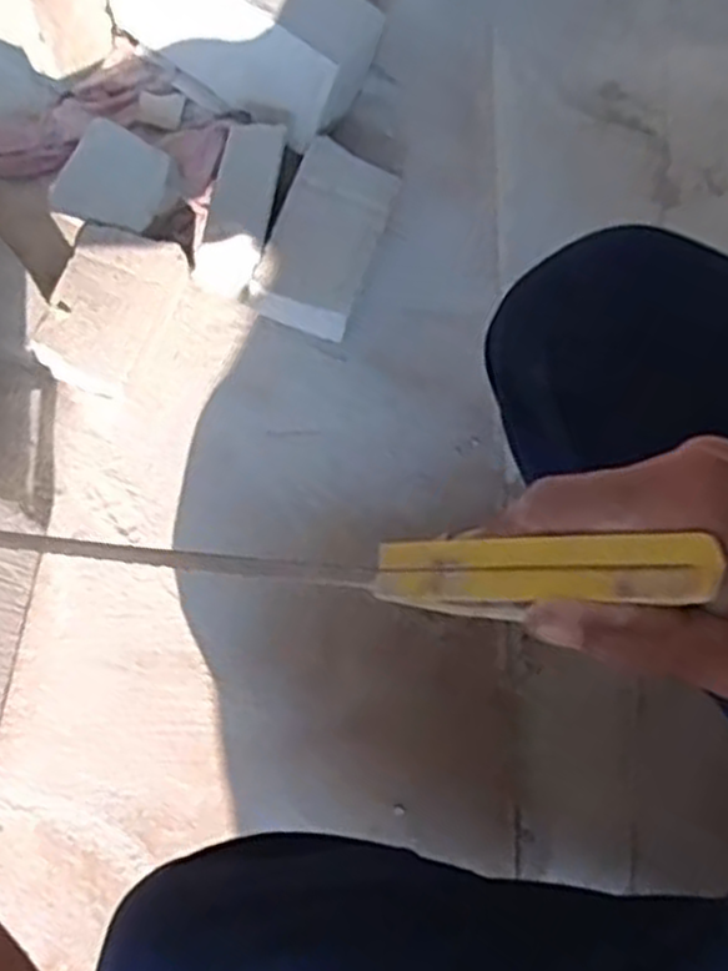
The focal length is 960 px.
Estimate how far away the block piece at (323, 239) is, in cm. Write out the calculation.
Edges: (355, 156), (288, 327)
Physical size ≈ 13.6 cm
Size in pixels = √((355 − 288)² + (327 − 156)²) = 184 px
Depth = focal length × physical size ÷ size in pixels = 960 × 13.6 ÷ 184 = 71.0 cm
